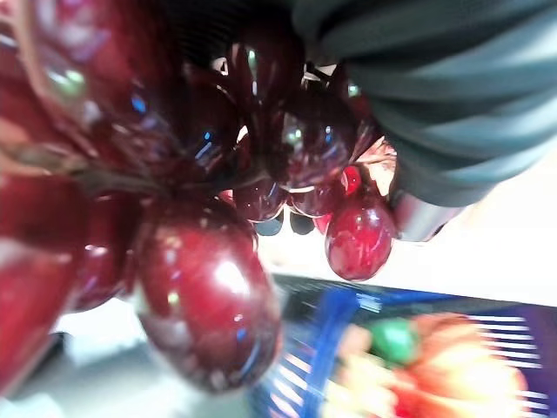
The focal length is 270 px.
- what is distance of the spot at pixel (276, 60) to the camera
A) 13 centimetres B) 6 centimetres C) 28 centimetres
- B
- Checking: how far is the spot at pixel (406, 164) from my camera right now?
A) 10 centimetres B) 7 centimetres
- B
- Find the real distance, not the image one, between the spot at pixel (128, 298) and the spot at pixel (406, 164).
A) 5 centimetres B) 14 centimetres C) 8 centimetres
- C
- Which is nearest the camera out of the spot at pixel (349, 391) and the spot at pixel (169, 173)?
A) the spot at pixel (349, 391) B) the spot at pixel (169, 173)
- B
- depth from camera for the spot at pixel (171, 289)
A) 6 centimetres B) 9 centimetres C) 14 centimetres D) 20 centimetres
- A
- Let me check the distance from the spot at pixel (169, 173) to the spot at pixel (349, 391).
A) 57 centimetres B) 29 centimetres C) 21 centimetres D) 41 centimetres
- D
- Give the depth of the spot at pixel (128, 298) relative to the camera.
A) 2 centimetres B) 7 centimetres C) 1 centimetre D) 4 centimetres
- B
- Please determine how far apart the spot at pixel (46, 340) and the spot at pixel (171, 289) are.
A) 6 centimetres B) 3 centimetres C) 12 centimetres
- B
